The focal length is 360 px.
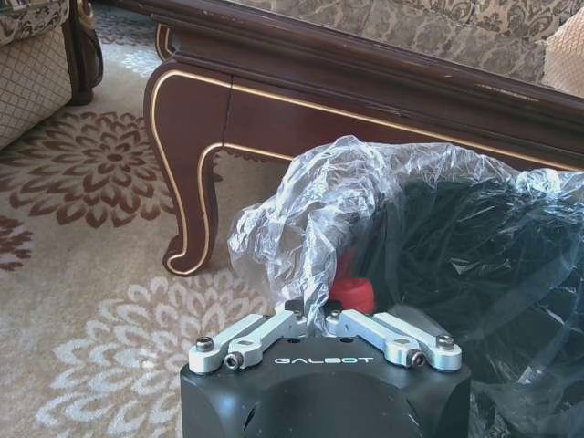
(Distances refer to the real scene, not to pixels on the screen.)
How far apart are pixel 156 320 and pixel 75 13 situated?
0.914 metres

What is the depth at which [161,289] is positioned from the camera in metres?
0.698

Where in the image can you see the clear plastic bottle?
(412, 321)

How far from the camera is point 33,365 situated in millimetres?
538

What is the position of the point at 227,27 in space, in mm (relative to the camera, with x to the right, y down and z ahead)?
(-79, -236, 428)

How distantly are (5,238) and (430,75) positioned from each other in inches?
31.91

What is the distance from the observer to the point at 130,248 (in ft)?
2.488

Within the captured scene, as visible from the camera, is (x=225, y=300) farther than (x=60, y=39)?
No

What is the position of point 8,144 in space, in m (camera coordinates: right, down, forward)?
(-0.734, -0.207, 0.917)

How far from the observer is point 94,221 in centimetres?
79.4

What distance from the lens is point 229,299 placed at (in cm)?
71.6

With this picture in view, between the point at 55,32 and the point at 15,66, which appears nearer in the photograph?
the point at 15,66

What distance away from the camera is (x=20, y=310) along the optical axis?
59.7 cm

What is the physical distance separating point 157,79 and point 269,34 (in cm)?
17.6

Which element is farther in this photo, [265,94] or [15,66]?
[15,66]

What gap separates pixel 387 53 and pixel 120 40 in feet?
5.764

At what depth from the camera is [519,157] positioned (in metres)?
0.561

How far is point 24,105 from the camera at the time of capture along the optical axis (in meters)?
0.873
